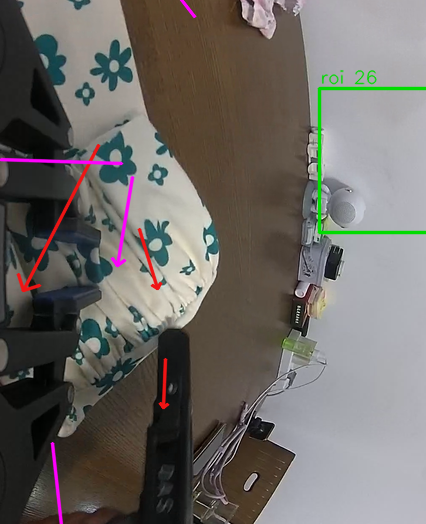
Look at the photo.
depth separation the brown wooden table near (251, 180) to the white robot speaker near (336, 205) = 25 centimetres
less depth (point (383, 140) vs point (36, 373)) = Point (36, 373)
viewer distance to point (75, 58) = 12 centimetres
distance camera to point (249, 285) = 46 centimetres
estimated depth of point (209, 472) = 59 centimetres
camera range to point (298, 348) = 82 centimetres
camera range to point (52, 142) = 8 centimetres
